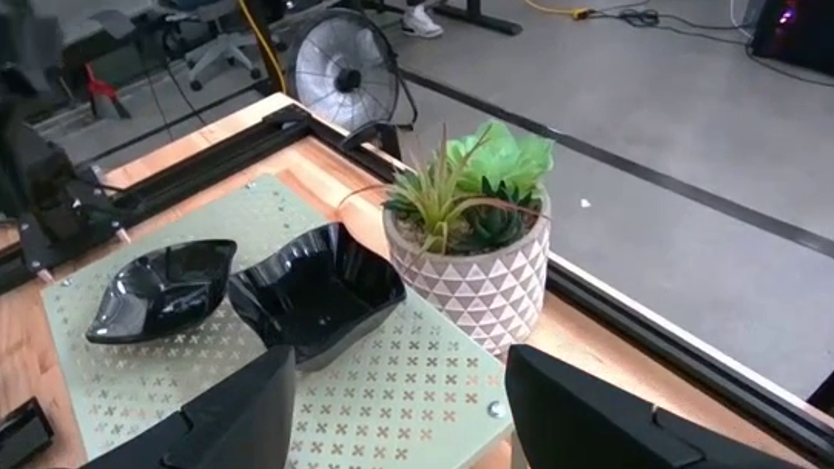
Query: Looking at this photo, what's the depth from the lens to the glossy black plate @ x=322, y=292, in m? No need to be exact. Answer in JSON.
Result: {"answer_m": 0.32}
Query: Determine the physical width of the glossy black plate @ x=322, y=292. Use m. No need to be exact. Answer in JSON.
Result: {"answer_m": 0.08}
